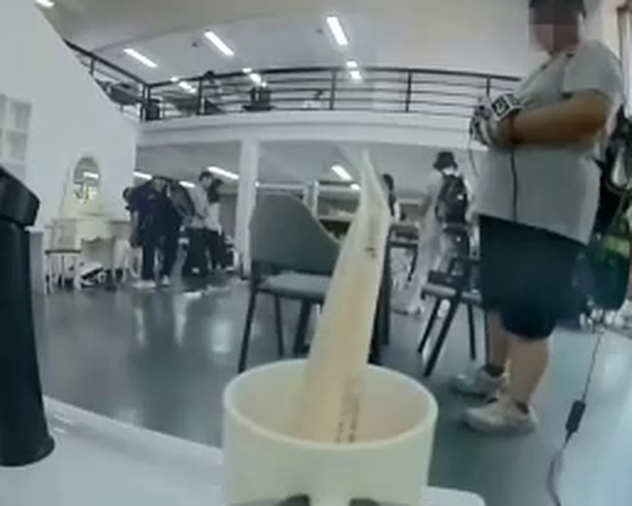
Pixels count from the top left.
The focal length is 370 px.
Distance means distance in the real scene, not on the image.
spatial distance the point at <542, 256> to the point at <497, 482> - 0.78 m.
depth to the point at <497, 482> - 0.96 m.
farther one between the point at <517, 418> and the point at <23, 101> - The point at <23, 101>.
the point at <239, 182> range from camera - 7.02 m.
